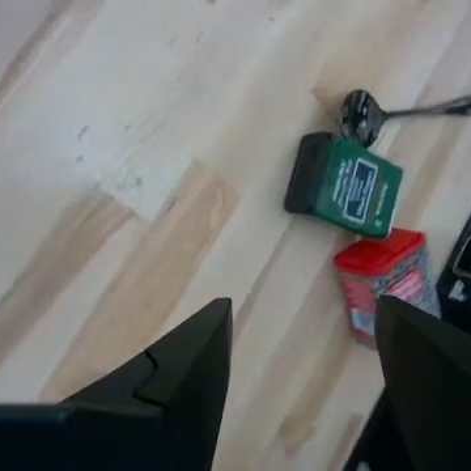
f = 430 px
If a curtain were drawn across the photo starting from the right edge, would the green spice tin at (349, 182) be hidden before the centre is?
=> Yes
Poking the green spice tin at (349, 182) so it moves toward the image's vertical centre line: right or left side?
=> Right
